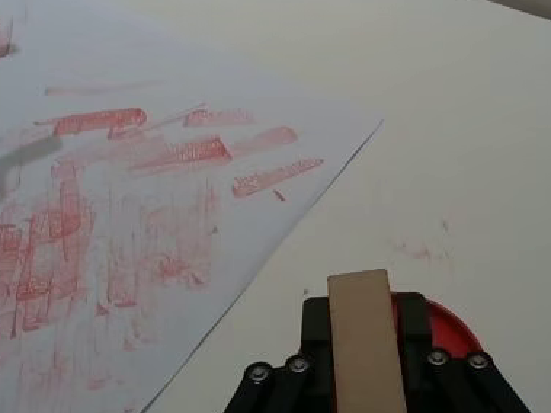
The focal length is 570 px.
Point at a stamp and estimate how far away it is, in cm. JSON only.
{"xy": [368, 364], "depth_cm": 14.3}
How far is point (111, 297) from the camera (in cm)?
21.2
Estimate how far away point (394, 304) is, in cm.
15.9
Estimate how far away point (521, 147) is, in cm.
27.8
